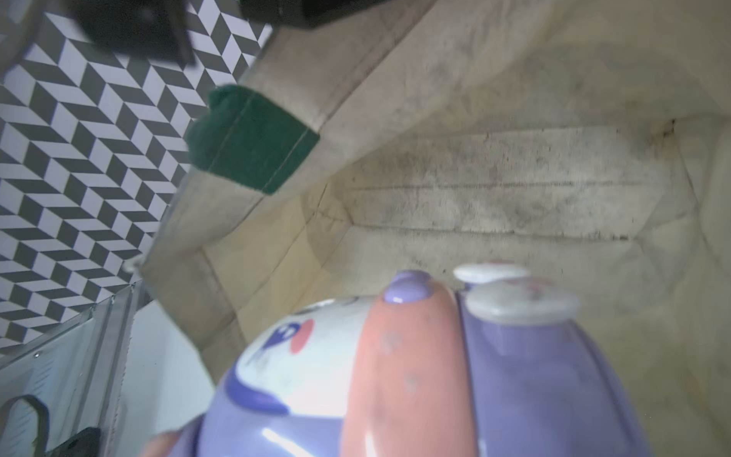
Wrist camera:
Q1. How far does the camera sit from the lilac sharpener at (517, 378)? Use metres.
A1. 0.052 metres

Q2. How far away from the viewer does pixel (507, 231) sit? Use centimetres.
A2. 26.0 centimetres

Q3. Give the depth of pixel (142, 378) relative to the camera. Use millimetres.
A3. 313 millimetres

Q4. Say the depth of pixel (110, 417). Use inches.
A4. 11.3 inches

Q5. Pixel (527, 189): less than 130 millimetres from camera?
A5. Nope

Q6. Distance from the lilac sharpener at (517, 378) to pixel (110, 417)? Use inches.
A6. 16.6 inches

